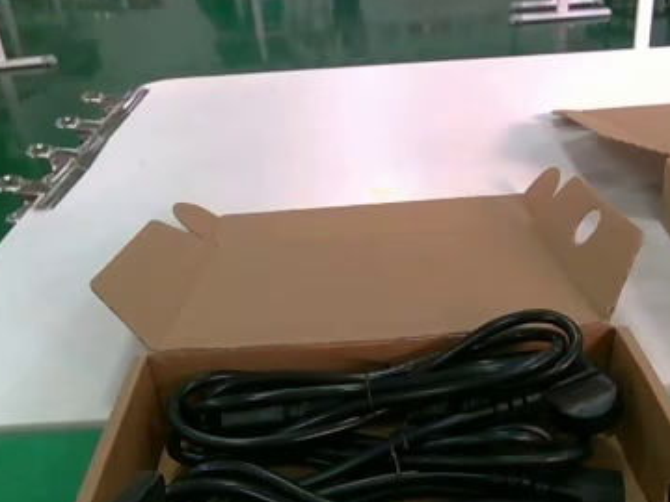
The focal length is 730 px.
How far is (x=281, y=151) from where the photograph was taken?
67.0 cm

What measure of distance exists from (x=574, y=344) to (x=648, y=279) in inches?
5.92

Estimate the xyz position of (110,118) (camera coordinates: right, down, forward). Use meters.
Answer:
(-0.240, -0.144, 0.794)

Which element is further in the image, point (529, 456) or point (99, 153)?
point (99, 153)

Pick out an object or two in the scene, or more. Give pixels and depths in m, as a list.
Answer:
- brown carton (125, 426): 0.335 m

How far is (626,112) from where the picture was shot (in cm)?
58.3

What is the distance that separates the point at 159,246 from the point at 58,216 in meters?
0.185

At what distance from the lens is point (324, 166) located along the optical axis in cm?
63.3

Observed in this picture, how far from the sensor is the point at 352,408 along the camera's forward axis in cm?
34.3

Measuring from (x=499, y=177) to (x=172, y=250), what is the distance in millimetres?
268

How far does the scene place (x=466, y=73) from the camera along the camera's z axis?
0.800 meters

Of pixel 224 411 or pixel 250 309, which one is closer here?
pixel 224 411

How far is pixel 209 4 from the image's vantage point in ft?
14.742

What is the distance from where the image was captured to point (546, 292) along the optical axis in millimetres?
397

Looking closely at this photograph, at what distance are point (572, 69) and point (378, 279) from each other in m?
0.466

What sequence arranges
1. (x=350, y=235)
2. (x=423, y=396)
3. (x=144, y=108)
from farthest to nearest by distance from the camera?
(x=144, y=108), (x=350, y=235), (x=423, y=396)

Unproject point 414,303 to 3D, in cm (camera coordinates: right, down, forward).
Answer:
(4.4, 2.9, 40.3)

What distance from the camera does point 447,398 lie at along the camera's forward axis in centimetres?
33.2
